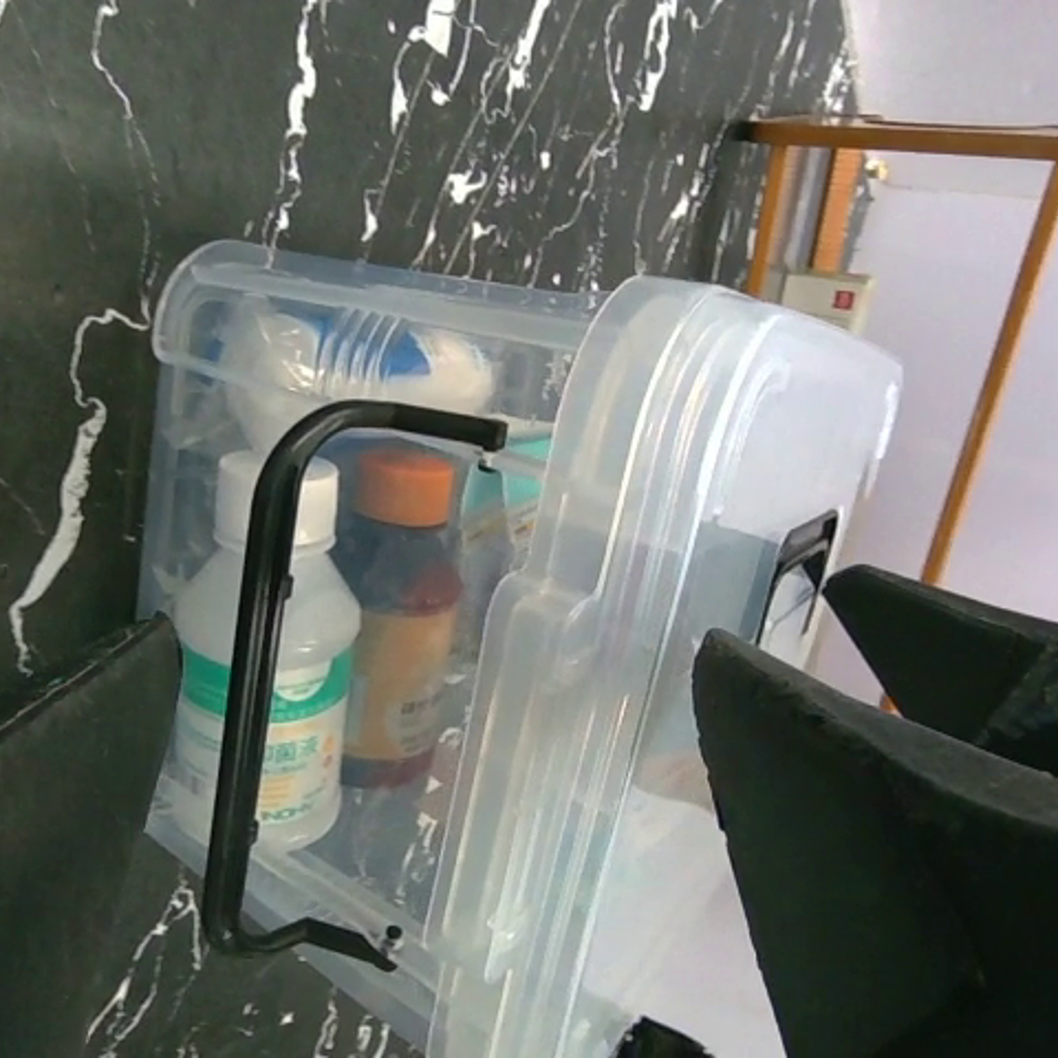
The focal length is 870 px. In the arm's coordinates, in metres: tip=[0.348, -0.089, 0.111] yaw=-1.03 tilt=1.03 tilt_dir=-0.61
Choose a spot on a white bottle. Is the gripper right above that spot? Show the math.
White bottle: at (296, 814)
Going straight down, the gripper lands at: (429, 645)
Error right in the image ≈ 0.010 m, after correcting for the viewing angle (in raw pixels, the point is left of the landing spot)
Error up in the image ≈ -0.079 m
Image right, in the arm's axes = (cos(yaw), sin(yaw)) = (cos(-1.03), sin(-1.03)) = (0.515, -0.857)
Image up, in the arm's axes = (-sin(yaw), cos(yaw)) = (0.857, 0.515)
Move = error right · image right + error up · image up = 0.010 · (0.515, -0.857) + (-0.079) · (0.857, 0.515) = (-0.063, -0.049) m
Goal = tip + move = (0.348, -0.089) + (-0.063, -0.049) = (0.285, -0.138) m
Length of the move = √((-0.063)² + (-0.049)²) = 0.080 m
Lined up (within 0.02 m)? 0.080 ≥ 0.02, so no
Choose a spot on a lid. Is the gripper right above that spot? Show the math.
Lid: at (232, 501)
Going straight down, the gripper lands at: (429, 645)
Error right in the image ≈ 0.022 m, after correcting for the viewing angle (in raw pixels, the point is left of the landing spot)
Error up in the image ≈ -0.002 m
Image right, in the arm's axes = (cos(yaw), sin(yaw)) = (cos(-1.03), sin(-1.03)) = (0.515, -0.857)
Image up, in the arm's axes = (-sin(yaw), cos(yaw)) = (0.857, 0.515)
Move = error right · image right + error up · image up = 0.022 · (0.515, -0.857) + (-0.002) · (0.857, 0.515) = (0.010, -0.020) m
Goal = tip + move = (0.348, -0.089) + (0.010, -0.020) = (0.358, -0.109) m
Length of the move = √(0.010² + (-0.020)²) = 0.022 m
Lined up (within 0.02 m)? 0.022 ≥ 0.02, so no
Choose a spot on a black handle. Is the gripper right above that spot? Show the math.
Black handle: at (283, 474)
Going straight down, the gripper lands at: (429, 645)
Error right in the image ≈ -0.003 m
Error up in the image ≈ 0.026 m
Image right, in the arm's axes = (cos(yaw), sin(yaw)) = (cos(-1.03), sin(-1.03)) = (0.515, -0.857)
Image up, in the arm's axes = (-sin(yaw), cos(yaw)) = (0.857, 0.515)
Move = error right · image right + error up · image up = -0.003 · (0.515, -0.857) + 0.026 · (0.857, 0.515) = (0.021, 0.016) m
Goal = tip + move = (0.348, -0.089) + (0.021, 0.016) = (0.369, -0.073) m
Length of the move = √(0.021² + 0.016²) = 0.026 m
Lined up (within 0.02 m)? 0.026 ≥ 0.02, so no
